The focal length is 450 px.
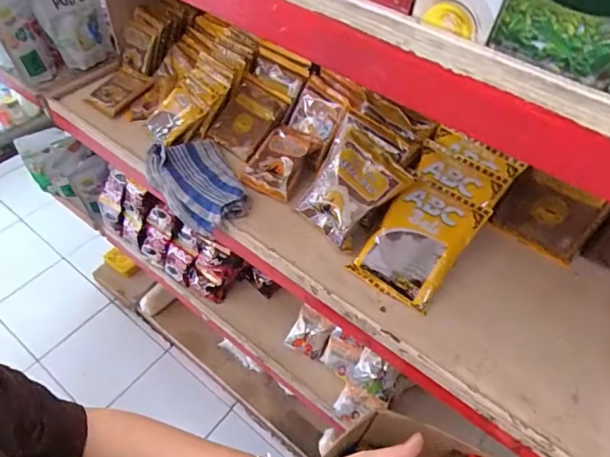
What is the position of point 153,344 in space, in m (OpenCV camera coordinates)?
(-0.535, 0.410, 1.557)

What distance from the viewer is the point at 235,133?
0.860 m

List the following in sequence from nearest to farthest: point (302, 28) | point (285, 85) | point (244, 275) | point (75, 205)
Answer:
point (302, 28)
point (285, 85)
point (244, 275)
point (75, 205)

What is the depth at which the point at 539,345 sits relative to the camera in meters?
0.638

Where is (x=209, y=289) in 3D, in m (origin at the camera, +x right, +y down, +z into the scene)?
(-0.226, 0.143, 1.050)

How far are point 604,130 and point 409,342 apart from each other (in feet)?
1.277

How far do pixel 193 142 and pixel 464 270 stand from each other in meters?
0.544

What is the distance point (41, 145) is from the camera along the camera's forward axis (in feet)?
4.138

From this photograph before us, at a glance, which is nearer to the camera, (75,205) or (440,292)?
(440,292)

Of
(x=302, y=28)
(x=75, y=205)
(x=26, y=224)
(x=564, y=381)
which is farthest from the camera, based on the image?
(x=26, y=224)

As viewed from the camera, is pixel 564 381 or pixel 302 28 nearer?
pixel 302 28

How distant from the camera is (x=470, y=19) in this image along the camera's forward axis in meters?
0.327

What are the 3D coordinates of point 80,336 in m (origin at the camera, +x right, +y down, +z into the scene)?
(-0.845, 0.409, 1.652)

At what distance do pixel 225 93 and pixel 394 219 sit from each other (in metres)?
0.422

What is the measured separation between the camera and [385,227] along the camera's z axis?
681 mm

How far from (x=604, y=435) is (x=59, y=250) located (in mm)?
1988

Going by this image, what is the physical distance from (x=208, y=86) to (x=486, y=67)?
642mm

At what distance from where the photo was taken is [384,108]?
74.1cm

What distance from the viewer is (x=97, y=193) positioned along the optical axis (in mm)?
1182

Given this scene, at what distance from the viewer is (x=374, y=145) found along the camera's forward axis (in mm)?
710

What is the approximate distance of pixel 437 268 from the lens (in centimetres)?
64.9

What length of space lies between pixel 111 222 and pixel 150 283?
42.5 centimetres

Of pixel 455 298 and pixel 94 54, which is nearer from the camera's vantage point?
pixel 455 298
